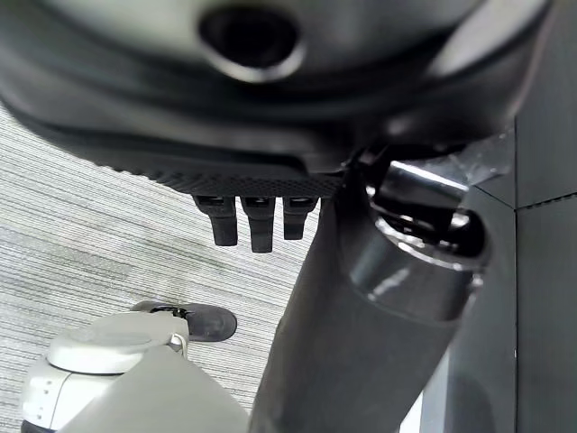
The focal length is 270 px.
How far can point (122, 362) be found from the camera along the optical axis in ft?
0.69

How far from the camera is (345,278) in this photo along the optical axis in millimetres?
61

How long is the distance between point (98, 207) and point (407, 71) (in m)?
0.59

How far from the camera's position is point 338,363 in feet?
0.22

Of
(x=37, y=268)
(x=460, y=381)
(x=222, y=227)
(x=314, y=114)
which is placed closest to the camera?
(x=314, y=114)

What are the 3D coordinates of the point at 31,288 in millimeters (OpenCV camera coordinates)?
(-445, 101, 446)

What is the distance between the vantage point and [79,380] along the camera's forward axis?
19.7cm

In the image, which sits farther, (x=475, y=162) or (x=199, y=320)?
(x=199, y=320)

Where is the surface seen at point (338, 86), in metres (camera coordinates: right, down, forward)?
(0.006, -0.024, 0.047)

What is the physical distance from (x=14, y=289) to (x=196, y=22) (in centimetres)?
61.6

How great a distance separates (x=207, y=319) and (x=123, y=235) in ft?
0.71

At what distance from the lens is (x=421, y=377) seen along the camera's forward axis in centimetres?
6.5

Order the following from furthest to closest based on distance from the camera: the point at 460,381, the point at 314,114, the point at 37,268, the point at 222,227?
the point at 460,381
the point at 37,268
the point at 222,227
the point at 314,114

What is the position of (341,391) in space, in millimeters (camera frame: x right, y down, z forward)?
(10, 42, 69)

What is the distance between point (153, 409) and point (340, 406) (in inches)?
4.16

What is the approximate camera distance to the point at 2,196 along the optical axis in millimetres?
448

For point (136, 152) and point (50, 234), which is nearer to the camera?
point (136, 152)

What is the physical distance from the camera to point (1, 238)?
44.0 cm

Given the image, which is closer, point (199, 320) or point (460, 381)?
point (199, 320)

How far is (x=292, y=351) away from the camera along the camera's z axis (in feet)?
0.26

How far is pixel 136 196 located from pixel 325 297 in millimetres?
561

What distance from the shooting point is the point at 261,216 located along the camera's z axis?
14.0 centimetres

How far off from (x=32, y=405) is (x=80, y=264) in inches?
13.74
